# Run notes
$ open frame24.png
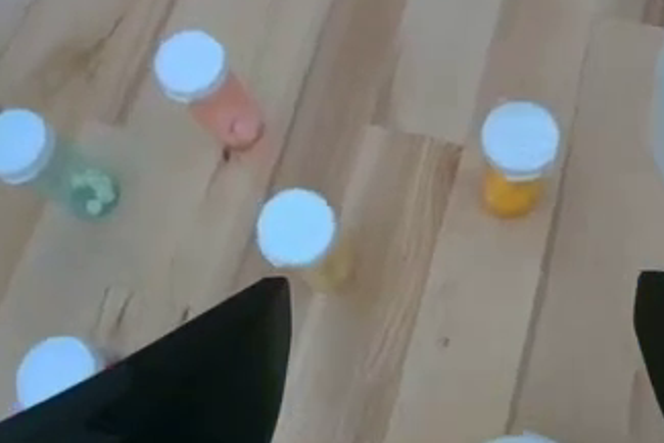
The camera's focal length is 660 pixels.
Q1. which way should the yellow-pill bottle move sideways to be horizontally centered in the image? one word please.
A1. left

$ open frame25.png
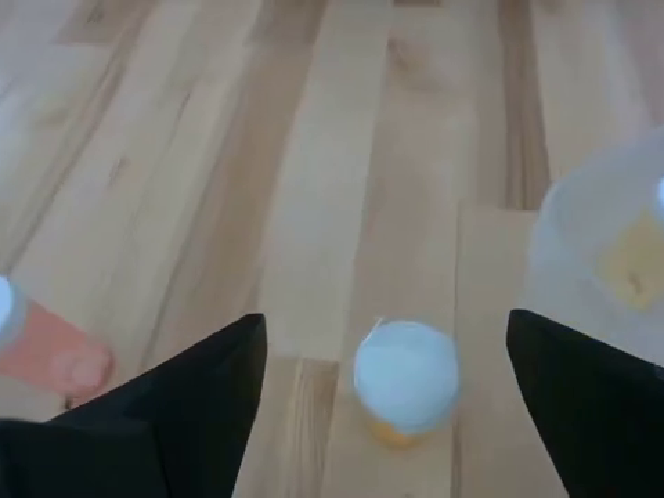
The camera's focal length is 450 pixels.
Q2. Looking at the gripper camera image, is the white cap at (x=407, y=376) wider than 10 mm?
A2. yes

